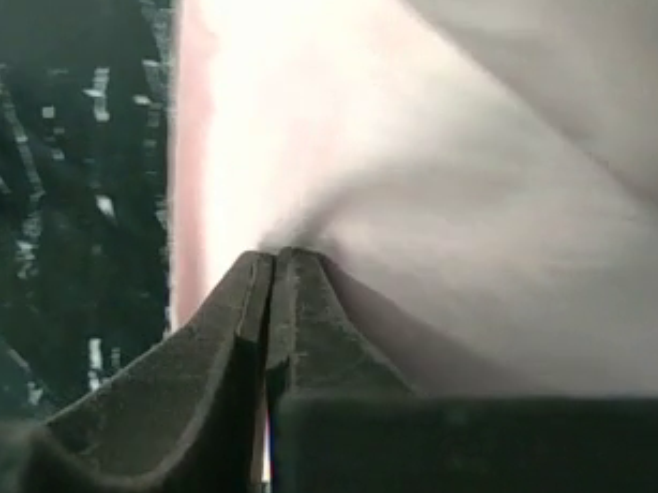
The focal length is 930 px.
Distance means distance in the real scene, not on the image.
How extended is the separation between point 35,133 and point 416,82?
0.167 meters

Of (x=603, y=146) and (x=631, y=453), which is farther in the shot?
(x=603, y=146)

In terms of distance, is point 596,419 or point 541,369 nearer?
point 596,419

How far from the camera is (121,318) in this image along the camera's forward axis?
0.284 metres

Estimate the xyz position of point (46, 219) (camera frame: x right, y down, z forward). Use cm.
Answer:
(-9.1, -0.9, 29.9)

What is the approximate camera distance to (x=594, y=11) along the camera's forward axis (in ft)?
0.433

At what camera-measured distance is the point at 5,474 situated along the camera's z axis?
0.125 ft

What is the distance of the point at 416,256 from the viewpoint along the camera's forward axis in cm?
15.6

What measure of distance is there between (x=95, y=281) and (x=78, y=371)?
0.044 metres

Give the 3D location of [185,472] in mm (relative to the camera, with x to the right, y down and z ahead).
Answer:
(-10, 16, 69)

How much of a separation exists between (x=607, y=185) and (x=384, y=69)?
43 millimetres

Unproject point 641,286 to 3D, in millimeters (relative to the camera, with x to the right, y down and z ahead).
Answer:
(47, 6, 142)

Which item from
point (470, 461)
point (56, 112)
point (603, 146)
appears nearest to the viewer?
point (470, 461)

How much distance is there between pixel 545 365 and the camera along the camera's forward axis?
150 mm

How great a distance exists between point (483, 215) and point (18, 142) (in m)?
0.192

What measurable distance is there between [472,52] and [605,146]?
0.025 metres

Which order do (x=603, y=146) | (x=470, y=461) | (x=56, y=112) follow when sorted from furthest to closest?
1. (x=56, y=112)
2. (x=603, y=146)
3. (x=470, y=461)

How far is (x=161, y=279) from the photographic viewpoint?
0.854 ft

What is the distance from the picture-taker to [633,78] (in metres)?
0.133

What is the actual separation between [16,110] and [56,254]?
48 mm

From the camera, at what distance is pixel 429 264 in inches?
6.09

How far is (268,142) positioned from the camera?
6.91 inches

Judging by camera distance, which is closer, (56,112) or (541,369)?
(541,369)
